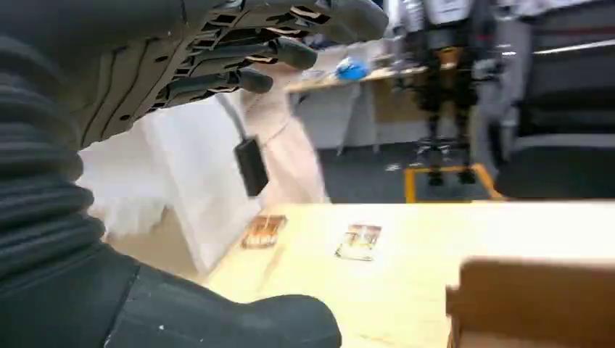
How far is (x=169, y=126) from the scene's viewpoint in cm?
39.4

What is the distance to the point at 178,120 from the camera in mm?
409
